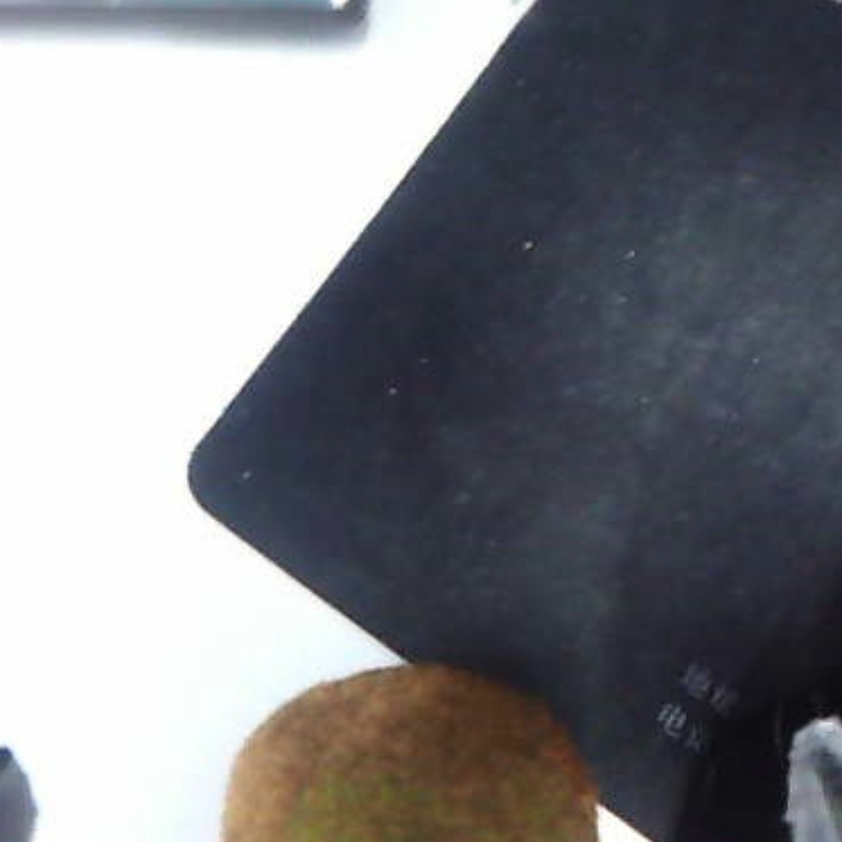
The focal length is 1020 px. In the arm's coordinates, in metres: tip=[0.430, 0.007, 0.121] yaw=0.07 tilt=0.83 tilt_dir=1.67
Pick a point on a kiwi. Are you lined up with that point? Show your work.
Kiwi: at (405, 786)
Going straight down, the gripper lands at: (452, 721)
Offset right in the image ≈ -0.005 m
Offset up in the image ≈ -0.008 m
Image right, in the arm's axes = (cos(yaw), sin(yaw)) = (cos(0.07), sin(0.07)) = (0.998, 0.070)
Image up, in the arm's axes = (-sin(yaw), cos(yaw)) = (-0.070, 0.998)
Move = offset right × image right + offset up × image up = -0.005 × (0.998, 0.070) + (-0.008) × (-0.070, 0.998) = (-0.004, -0.008) m
New position = tip + move = (0.430, 0.007) + (-0.004, -0.008) = (0.426, -0.001) m
Length of the move = √((-0.004)² + (-0.008)²) = 0.009 m
Lined up (within 0.02 m)? 0.009 < 0.02, so yes
